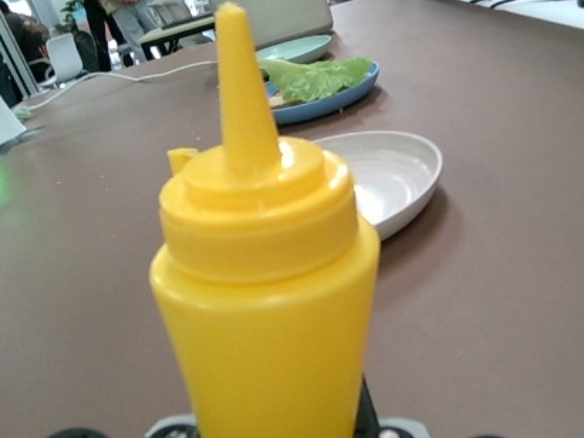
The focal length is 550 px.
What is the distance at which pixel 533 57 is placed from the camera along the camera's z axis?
2.126 ft

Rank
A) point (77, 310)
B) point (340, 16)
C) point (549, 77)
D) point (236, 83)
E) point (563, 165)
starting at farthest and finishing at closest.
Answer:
point (340, 16) > point (549, 77) > point (77, 310) > point (563, 165) > point (236, 83)

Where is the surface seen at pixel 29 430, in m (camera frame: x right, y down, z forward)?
(-0.142, 0.114, 0.315)

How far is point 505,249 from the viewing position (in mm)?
324

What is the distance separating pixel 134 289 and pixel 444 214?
235 millimetres

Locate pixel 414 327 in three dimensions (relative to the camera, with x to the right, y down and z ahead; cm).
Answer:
(6.5, 5.8, 29.0)

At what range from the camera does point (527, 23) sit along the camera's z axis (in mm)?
801

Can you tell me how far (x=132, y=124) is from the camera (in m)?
0.947

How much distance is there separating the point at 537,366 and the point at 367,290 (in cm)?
18.5

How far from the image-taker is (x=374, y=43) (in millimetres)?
994

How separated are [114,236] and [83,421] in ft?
0.804

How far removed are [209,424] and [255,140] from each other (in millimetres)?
55

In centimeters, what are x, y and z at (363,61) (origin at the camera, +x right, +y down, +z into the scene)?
(8.8, -19.4, 66.7)

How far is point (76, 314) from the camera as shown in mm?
416

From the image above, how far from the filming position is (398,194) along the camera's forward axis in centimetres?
41.0

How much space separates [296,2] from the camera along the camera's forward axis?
1.160 meters

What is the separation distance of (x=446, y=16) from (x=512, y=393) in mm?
946

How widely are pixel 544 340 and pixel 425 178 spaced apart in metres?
0.180

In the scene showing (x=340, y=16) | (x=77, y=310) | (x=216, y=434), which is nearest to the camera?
(x=216, y=434)

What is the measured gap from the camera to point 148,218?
54.3cm

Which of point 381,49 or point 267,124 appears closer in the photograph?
point 267,124

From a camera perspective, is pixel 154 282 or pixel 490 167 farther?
pixel 490 167

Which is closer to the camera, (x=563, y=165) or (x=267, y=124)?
(x=267, y=124)
